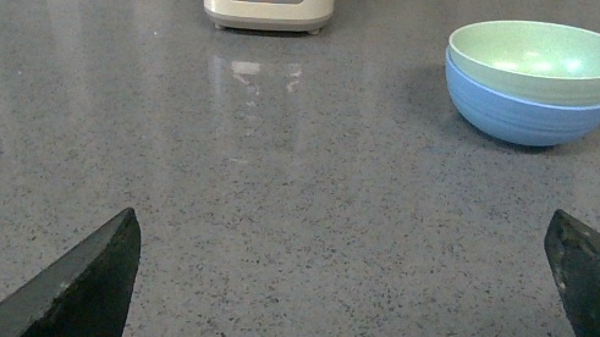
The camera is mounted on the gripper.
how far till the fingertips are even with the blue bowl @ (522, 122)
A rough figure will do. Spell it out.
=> twenty-two centimetres
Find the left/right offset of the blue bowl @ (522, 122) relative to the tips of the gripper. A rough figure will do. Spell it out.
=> sixteen centimetres right
